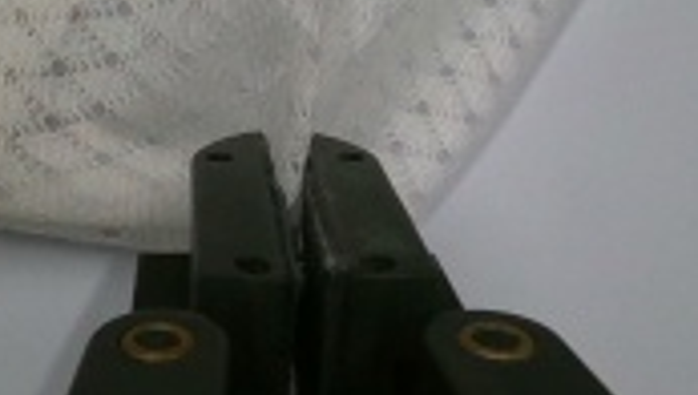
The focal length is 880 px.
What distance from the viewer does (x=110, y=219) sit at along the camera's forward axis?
98mm

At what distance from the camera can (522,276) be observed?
0.398ft

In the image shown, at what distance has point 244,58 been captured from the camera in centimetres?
11.3

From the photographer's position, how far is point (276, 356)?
0.080 meters

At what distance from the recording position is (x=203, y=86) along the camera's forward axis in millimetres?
111

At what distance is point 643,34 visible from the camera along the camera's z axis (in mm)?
146

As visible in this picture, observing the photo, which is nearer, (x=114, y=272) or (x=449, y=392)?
(x=449, y=392)

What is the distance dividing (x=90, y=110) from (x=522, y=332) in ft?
0.185

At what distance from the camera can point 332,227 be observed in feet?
0.285

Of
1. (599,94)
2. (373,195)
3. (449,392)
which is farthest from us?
(599,94)

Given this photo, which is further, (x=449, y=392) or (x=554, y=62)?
(x=554, y=62)

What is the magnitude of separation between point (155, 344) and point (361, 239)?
23mm

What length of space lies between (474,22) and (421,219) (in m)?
0.035

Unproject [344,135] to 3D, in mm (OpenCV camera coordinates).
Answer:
(-1, -8, 114)

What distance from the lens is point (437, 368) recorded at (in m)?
0.072

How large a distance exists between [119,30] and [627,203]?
74mm

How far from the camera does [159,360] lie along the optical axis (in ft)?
0.224

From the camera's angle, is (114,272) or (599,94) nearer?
(114,272)

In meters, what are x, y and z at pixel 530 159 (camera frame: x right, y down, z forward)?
(0.025, -0.005, 0.127)

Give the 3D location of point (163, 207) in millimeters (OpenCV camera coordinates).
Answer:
(-22, 1, 100)

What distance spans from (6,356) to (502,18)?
3.20 inches

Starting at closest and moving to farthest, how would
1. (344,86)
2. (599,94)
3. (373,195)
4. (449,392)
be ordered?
(449,392) → (373,195) → (344,86) → (599,94)
